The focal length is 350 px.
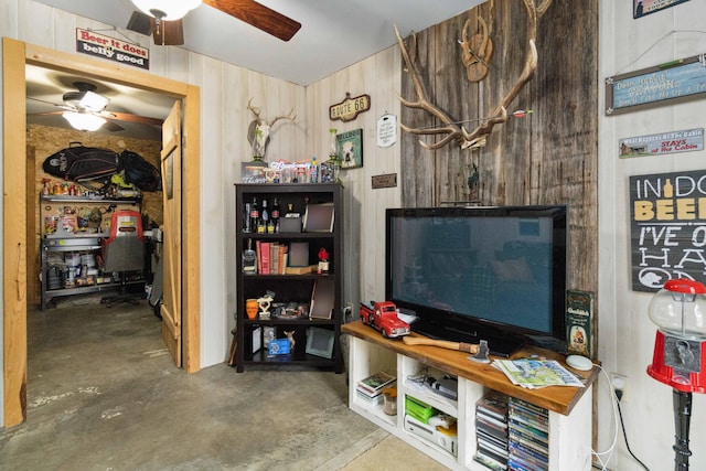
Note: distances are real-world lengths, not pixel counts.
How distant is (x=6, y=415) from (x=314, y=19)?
9.32ft

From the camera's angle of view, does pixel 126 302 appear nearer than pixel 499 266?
No

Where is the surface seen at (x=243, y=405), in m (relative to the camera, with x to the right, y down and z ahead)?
(-0.66, 1.03, 2.10)

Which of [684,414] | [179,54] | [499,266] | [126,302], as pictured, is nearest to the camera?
[684,414]

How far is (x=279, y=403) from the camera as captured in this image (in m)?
2.12

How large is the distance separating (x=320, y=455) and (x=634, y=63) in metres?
2.26

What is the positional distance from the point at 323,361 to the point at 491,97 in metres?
2.06

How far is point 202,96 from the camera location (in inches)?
102

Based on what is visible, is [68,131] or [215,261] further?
[68,131]

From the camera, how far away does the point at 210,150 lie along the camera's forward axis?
2.63 metres

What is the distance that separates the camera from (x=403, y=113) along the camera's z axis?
7.80 ft

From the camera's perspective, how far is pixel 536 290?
154cm

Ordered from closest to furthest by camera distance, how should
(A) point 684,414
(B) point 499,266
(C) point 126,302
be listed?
(A) point 684,414 → (B) point 499,266 → (C) point 126,302

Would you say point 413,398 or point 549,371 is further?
point 413,398

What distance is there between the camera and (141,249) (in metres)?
4.87

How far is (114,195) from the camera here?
512 centimetres

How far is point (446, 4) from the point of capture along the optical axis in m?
1.98

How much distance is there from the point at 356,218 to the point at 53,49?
213 cm

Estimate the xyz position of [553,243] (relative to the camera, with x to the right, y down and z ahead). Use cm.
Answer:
(86, 3, 149)

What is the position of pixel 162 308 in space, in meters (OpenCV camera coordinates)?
(-1.83, 0.70, 3.34)

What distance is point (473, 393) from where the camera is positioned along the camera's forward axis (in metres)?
1.53

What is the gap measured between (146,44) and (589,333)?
308 centimetres

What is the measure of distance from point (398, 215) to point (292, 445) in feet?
4.44
